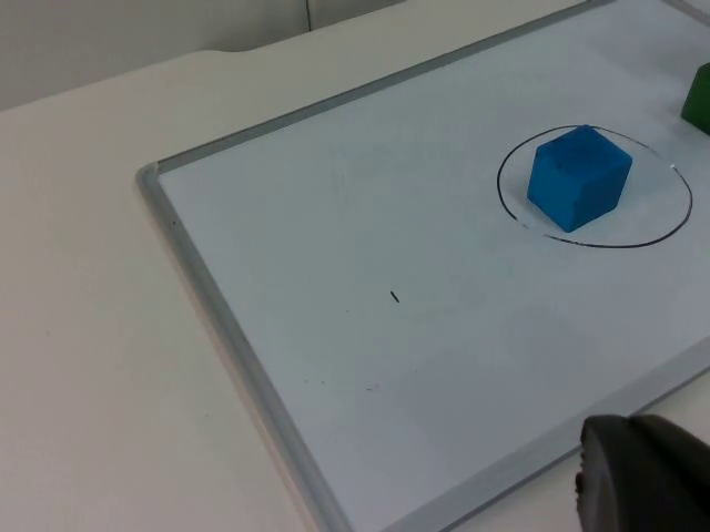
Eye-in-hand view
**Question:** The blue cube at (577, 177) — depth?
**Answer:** Approximately 48.2 cm

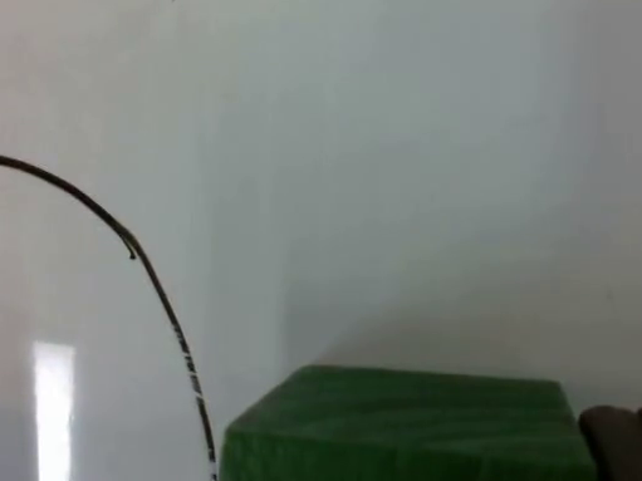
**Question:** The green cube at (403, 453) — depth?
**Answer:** Approximately 10.4 cm

